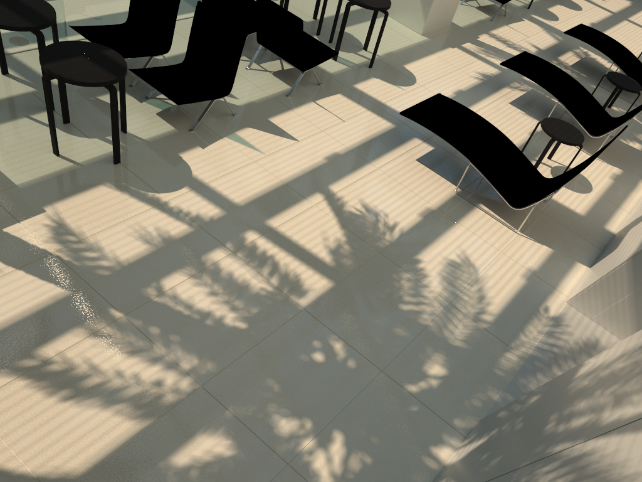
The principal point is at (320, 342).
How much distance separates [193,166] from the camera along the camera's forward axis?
531cm

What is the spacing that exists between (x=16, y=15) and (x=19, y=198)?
5.53 feet

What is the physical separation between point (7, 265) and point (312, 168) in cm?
309

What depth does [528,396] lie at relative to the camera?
12.1 feet

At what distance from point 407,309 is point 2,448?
3.20 metres

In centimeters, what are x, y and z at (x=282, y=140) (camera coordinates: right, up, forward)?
(-42, 221, 596)

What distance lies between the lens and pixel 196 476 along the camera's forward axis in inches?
134

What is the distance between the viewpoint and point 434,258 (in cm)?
533

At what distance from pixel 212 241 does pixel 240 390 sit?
1.53 meters

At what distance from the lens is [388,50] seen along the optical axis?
26.6ft

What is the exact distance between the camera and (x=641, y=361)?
2685 mm

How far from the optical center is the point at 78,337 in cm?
382

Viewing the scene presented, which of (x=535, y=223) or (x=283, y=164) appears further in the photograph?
(x=535, y=223)

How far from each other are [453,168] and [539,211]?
3.64 ft

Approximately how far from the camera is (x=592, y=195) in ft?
22.6

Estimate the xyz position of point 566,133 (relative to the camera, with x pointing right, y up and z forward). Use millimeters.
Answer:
(2964, 2527, 6601)

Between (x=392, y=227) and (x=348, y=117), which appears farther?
(x=348, y=117)

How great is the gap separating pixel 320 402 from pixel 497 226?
3228 millimetres

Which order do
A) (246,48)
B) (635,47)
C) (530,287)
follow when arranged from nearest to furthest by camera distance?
(530,287) < (246,48) < (635,47)

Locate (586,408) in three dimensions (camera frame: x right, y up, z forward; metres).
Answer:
(1.32, -0.33, 2.72)

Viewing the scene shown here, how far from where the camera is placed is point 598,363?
315 centimetres

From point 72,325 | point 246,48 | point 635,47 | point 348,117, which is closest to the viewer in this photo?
point 72,325

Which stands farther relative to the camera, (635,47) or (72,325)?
(635,47)
